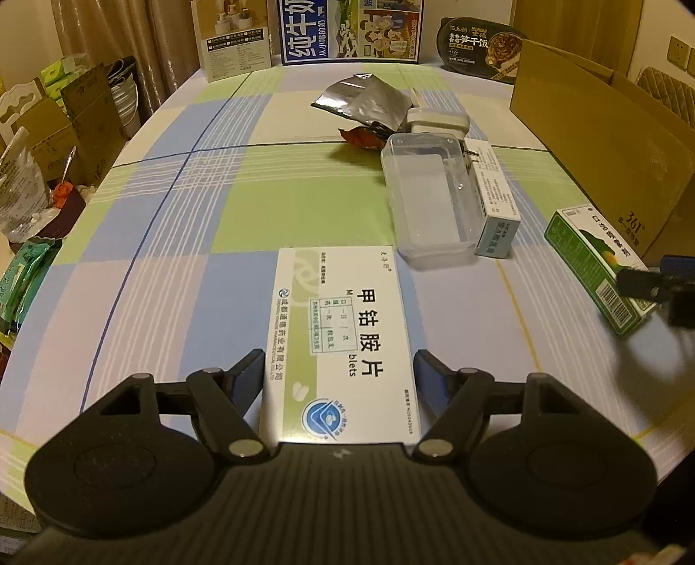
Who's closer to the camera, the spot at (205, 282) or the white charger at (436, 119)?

spot at (205, 282)

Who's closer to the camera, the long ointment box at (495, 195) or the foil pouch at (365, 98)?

long ointment box

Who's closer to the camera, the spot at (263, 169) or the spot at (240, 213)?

spot at (240, 213)

